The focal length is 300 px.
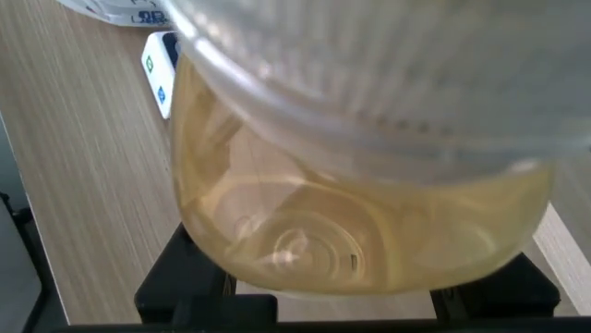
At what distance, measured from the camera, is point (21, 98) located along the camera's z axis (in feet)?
1.039

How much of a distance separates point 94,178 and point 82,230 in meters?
0.056

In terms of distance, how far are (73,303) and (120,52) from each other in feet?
0.991

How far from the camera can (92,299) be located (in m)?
0.289

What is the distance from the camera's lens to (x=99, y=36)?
1.274ft

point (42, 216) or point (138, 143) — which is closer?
point (42, 216)

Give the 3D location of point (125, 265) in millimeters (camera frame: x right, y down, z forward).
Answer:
(-177, 104, 313)

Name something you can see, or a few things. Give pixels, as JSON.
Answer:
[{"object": "drink bottle", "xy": [370, 185]}]

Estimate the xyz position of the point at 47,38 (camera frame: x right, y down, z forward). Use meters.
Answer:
(-0.290, -0.148, 0.353)

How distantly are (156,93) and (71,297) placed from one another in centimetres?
24.0

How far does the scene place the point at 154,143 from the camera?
0.377 meters

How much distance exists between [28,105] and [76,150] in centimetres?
6.5

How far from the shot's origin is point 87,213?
312 millimetres

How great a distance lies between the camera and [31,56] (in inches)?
13.23

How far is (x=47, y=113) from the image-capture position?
12.77 inches

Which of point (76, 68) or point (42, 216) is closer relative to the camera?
point (42, 216)

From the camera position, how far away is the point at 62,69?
34.9 cm
